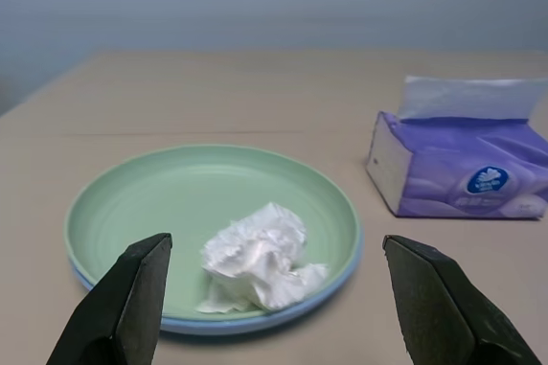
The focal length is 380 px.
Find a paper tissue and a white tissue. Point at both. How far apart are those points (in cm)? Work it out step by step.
Paper tissue: at (460, 153), depth ≈ 27.3 cm
White tissue: at (249, 257), depth ≈ 18.9 cm
Difference in the image plane ≈ 16.8 cm
Depth difference = 27.3 − 18.9 = 8.4 cm
Distance = √(difference in the image plane² + depth difference²) = √(16.8² + 8.4²) = 18.8 cm
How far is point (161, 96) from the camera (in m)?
0.603
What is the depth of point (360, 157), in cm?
39.7
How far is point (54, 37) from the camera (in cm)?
100.0
